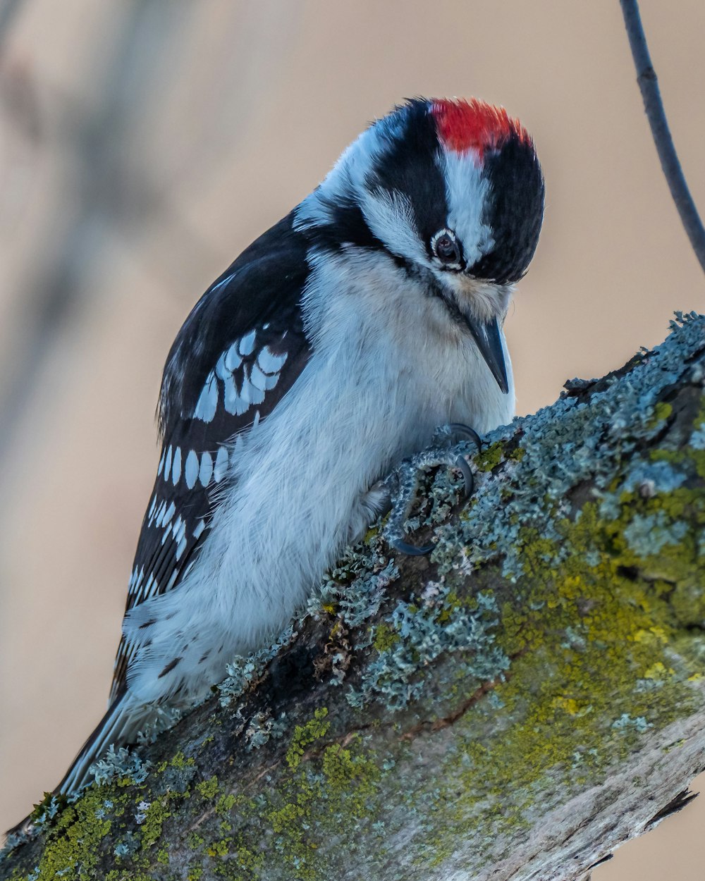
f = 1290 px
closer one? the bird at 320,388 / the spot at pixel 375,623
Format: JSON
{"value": "spot at pixel 375,623"}
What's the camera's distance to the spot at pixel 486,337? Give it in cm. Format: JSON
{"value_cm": 22.9}
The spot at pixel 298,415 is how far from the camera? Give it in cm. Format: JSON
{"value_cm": 22.2}
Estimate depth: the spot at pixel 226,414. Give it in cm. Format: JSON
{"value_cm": 23.6}
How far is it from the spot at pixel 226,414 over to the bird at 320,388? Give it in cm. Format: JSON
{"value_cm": 2.4}
